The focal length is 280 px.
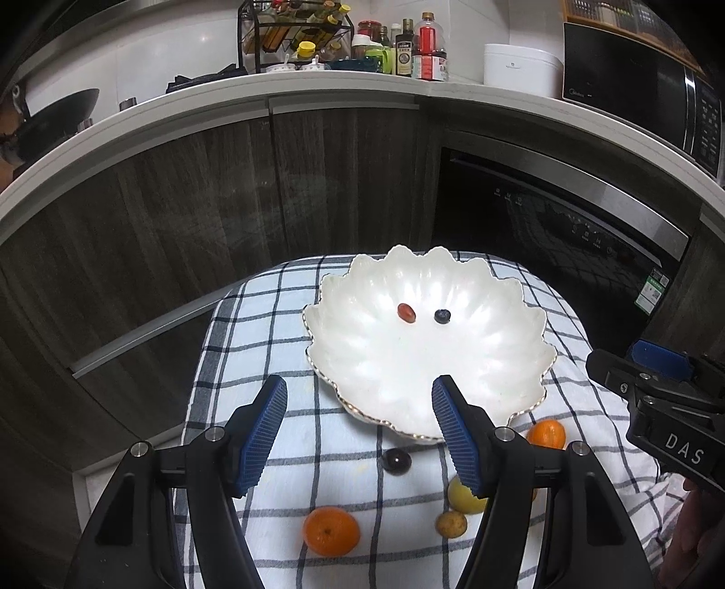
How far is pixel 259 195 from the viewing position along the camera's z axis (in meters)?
0.453

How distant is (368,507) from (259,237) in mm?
479

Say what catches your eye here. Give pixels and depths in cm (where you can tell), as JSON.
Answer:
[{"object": "small red fruit", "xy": [406, 312], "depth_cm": 36.6}, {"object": "yellow-green fruit", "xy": [464, 496], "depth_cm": 17.8}, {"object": "microwave", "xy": [643, 91]}, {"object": "white scalloped plate", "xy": [476, 362], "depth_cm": 31.7}, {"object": "checked cloth", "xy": [281, 317], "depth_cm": 38.1}, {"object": "blueberry", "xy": [442, 316], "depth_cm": 36.1}]

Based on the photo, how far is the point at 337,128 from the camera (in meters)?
0.456

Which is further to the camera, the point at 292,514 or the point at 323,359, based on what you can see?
the point at 323,359

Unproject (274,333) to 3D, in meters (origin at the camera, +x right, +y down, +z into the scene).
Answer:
(-0.113, 0.033, 0.358)

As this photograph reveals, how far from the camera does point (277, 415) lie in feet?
0.330

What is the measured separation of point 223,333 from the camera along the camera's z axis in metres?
0.353

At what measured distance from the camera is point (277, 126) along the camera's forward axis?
392 millimetres

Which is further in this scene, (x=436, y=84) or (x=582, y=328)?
(x=436, y=84)

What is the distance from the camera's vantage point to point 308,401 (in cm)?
28.7

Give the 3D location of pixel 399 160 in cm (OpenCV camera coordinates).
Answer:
(9.5, -34.9, 58.6)

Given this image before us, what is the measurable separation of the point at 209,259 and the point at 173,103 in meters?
0.295

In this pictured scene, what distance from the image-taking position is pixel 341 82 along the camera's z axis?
1.248 ft

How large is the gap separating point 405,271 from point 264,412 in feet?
1.083

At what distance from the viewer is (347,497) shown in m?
0.211

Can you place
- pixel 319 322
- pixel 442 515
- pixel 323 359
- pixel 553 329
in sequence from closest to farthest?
1. pixel 442 515
2. pixel 323 359
3. pixel 319 322
4. pixel 553 329

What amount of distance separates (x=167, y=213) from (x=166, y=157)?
9.7 cm
